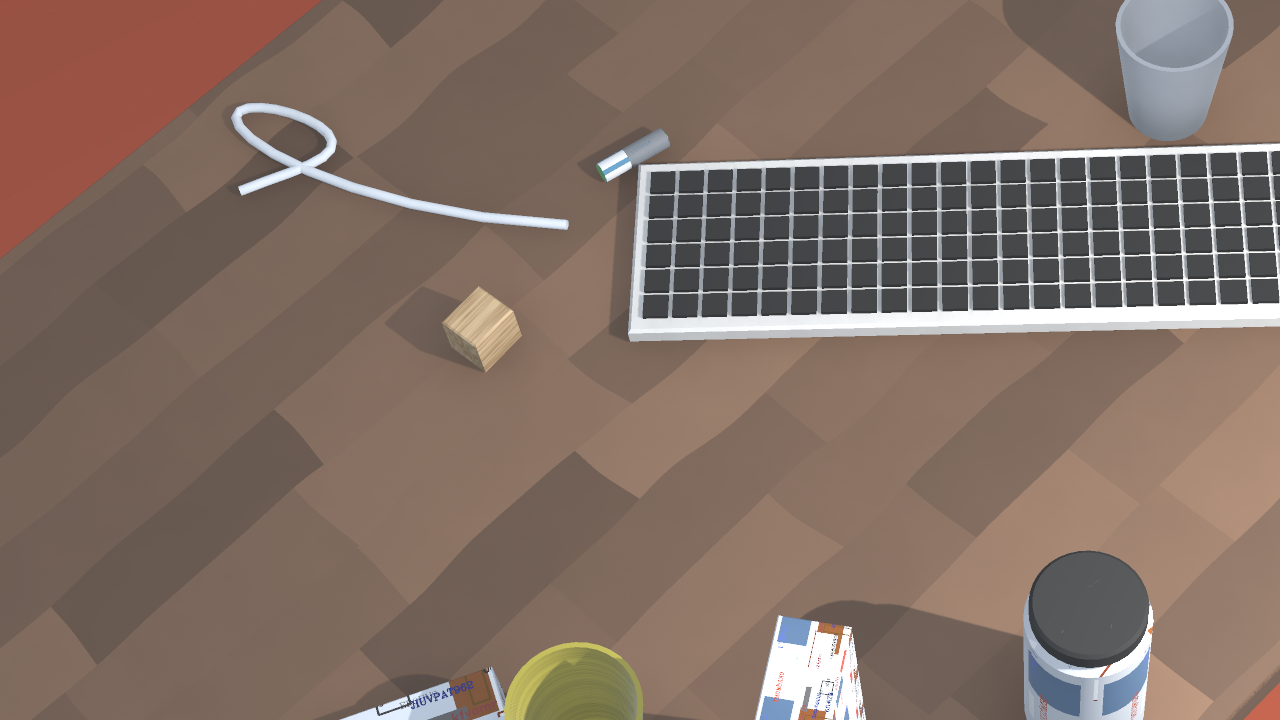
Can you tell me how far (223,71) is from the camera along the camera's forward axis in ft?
8.451

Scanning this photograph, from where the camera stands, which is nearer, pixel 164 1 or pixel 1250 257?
pixel 1250 257

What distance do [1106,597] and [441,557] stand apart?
43.5cm

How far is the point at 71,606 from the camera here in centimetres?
155.3

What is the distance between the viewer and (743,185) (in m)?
1.621

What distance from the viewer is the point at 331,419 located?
1.595 m

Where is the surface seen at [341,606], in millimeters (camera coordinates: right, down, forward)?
(-184, 152, 1527)

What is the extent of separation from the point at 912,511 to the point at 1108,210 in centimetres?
23.8

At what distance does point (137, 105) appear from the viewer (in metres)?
2.569

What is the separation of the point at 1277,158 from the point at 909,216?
0.235 metres

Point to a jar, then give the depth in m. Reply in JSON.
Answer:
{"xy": [1086, 640], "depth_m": 1.292}

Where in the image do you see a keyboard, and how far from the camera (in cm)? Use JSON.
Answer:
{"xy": [958, 244], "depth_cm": 157.6}

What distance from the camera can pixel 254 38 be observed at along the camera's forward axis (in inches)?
102.05

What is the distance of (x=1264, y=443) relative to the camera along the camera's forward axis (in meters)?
1.497

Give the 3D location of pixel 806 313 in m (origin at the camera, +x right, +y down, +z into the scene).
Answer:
(0.105, -0.029, 1.568)

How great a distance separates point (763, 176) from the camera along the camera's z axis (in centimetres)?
162.6

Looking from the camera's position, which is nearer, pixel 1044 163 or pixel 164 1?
pixel 1044 163

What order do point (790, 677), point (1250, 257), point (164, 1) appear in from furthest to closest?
point (164, 1) → point (1250, 257) → point (790, 677)

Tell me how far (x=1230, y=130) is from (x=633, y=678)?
0.554m
